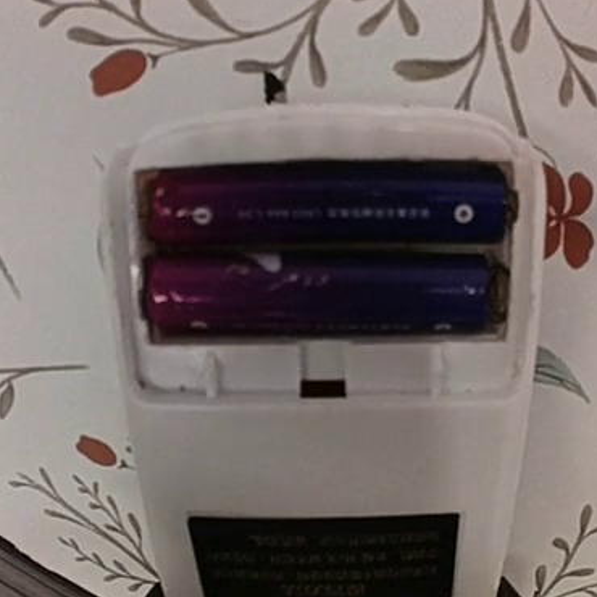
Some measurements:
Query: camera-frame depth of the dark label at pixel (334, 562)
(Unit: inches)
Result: approximately 2.9 inches
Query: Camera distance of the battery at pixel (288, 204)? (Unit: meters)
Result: approximately 0.063 meters
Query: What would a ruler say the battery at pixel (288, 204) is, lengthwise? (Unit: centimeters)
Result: approximately 4.4 centimeters
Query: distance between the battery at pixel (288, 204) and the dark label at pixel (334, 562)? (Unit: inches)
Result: approximately 1.9 inches
